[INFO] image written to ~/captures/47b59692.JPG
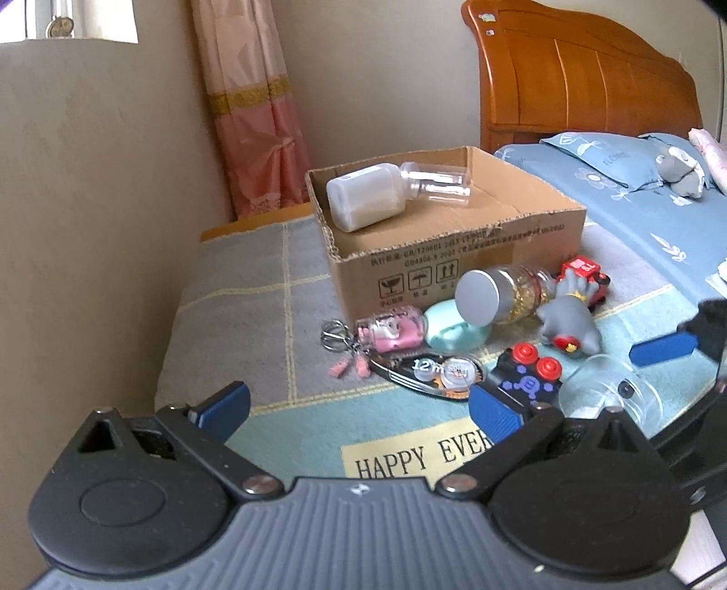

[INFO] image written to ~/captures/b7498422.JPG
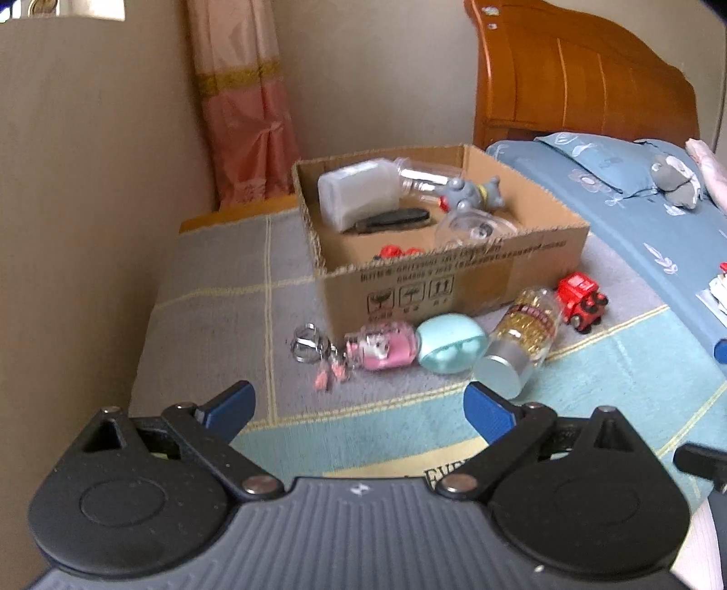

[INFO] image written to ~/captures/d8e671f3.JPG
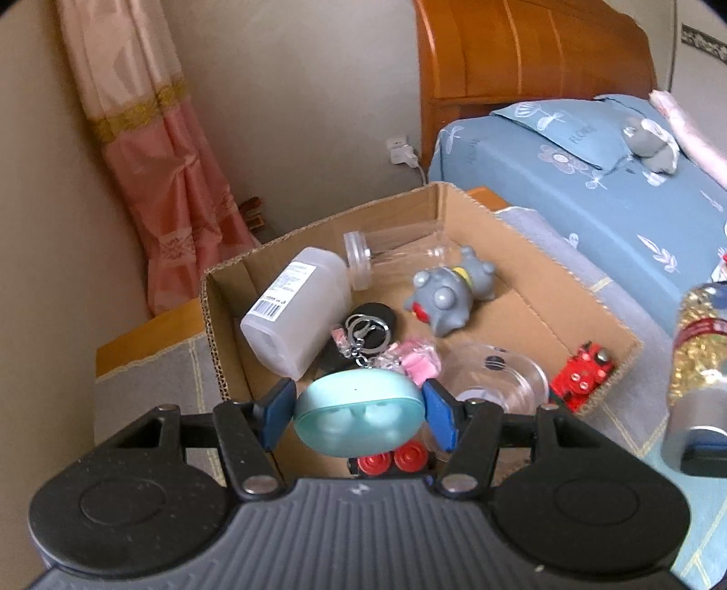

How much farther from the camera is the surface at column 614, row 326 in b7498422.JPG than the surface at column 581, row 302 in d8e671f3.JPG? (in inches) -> 2.2 inches.
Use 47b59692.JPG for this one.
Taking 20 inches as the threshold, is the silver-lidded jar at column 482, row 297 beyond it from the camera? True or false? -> False.
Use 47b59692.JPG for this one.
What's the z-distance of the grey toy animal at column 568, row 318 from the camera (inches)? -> 8.7 inches.
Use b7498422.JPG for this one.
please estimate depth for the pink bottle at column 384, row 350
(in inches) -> 9.5 inches.
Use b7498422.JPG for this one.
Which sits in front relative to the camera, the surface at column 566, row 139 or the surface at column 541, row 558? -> The surface at column 541, row 558.
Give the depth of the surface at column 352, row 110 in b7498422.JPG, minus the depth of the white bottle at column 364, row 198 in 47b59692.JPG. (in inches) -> 27.6 inches.
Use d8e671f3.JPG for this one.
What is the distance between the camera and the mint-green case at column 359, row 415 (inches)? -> 5.2 inches.
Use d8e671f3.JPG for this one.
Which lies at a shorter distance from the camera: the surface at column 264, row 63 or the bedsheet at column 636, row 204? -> The bedsheet at column 636, row 204.
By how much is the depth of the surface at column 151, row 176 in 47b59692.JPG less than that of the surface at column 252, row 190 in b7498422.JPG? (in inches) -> 15.6 inches.
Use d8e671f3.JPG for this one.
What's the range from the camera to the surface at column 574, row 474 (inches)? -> 2.1 inches.
